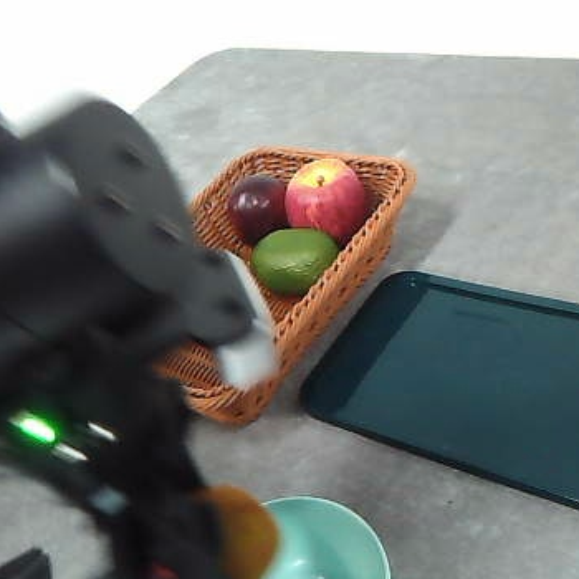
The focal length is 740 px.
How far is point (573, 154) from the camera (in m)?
0.683
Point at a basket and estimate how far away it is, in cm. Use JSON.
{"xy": [301, 318], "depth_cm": 54.0}
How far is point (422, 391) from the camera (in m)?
0.538
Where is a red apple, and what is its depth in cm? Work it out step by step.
Position in the image: (328, 199)
Edge pixels: (288, 183), (366, 211)
Apparent size = sqrt((366 - 288)^2 + (211 - 183)^2) = 83 px
Actual size: about 6.9 cm
Depth = focal length * actual size / apparent size = 740 * 6.9 / 83 = 61.5 cm
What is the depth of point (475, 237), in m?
0.640
